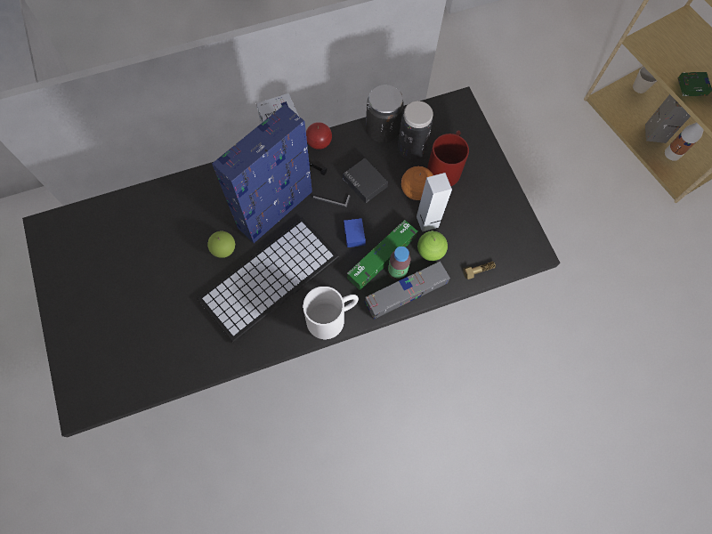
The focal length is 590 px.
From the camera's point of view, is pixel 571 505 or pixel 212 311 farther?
pixel 571 505

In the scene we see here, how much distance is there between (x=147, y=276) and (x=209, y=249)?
0.510 ft

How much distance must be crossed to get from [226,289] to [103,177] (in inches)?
25.90

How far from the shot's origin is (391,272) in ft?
4.313

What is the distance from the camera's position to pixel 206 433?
1807 millimetres

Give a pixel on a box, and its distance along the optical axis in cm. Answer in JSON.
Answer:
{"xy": [433, 201], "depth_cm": 124.2}

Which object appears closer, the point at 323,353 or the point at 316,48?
the point at 316,48

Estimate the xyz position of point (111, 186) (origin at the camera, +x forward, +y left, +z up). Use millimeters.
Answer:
(1746, 720, 237)

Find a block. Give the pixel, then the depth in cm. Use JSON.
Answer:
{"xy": [354, 232], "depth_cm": 135.2}

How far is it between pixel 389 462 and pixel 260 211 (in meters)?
0.928

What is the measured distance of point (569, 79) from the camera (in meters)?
2.307

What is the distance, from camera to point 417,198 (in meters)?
1.376

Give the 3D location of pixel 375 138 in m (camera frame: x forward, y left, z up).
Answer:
(1.451, -0.047, 0.315)

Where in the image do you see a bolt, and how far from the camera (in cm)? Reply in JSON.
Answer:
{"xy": [477, 270], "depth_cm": 133.0}

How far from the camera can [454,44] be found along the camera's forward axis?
2.358 metres

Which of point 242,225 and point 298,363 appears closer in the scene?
point 242,225

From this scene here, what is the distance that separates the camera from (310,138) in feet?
4.635

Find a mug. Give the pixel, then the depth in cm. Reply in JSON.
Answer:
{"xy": [449, 154], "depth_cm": 143.3}

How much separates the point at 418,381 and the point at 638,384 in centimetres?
70.1

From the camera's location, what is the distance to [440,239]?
51.59 inches

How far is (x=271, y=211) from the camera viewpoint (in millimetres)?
1313
